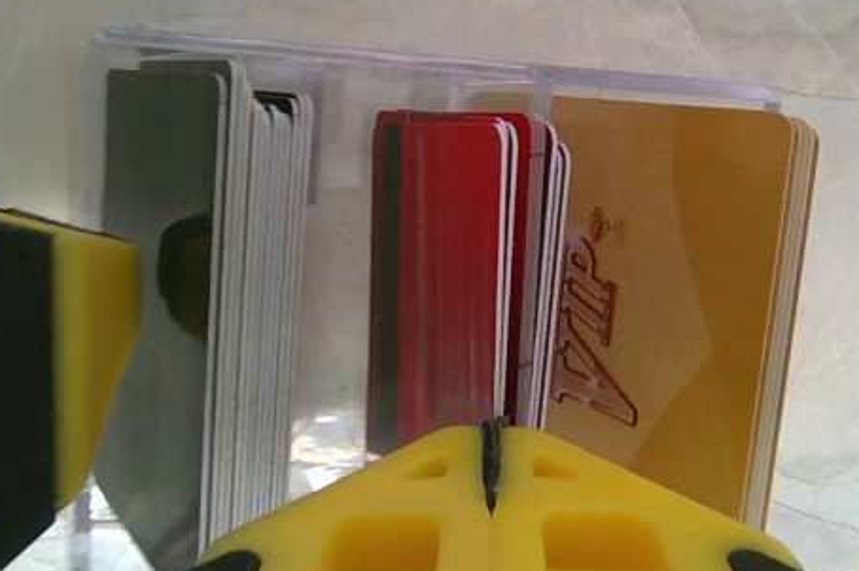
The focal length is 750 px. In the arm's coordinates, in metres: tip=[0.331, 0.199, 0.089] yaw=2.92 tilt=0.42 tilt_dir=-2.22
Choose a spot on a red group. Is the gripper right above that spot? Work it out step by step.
Red group: at (441, 284)
Going straight down, the gripper lands at: (473, 429)
Error right in the picture ≈ -0.003 m
Error up in the picture ≈ 0.020 m
Picture right, in the arm's axes = (cos(yaw), sin(yaw)) = (cos(2.92), sin(2.92)) = (-0.976, 0.220)
Picture up, in the arm's axes = (-sin(yaw), cos(yaw)) = (-0.220, -0.976)
Move = error right × picture right + error up × picture up = -0.003 × (-0.976, 0.220) + 0.020 × (-0.220, -0.976) = (-0.001, -0.020) m
Target = tip + move = (0.331, 0.199) + (-0.001, -0.020) = (0.330, 0.179) m
Length of the move = √((-0.001)² + (-0.020)²) = 0.02002 m
Lined up (within 0.02 m)? 0.02002 ≥ 0.02, so no
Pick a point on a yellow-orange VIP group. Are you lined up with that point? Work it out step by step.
Yellow-orange VIP group: at (678, 284)
Going straight down, the gripper lands at: (473, 429)
Error right in the picture ≈ 0.030 m
Error up in the picture ≈ 0.020 m
Picture right, in the arm's axes = (cos(yaw), sin(yaw)) = (cos(2.92), sin(2.92)) = (-0.976, 0.220)
Picture up, in the arm's axes = (-sin(yaw), cos(yaw)) = (-0.220, -0.976)
Move = error right × picture right + error up × picture up = 0.030 × (-0.976, 0.220) + 0.020 × (-0.220, -0.976) = (-0.034, -0.013) m
Target = tip + move = (0.331, 0.199) + (-0.034, -0.013) = (0.297, 0.186) m
Length of the move = √((-0.034)² + (-0.013)²) = 0.036 m
Lined up (within 0.02 m)? 0.036 ≥ 0.02, so no
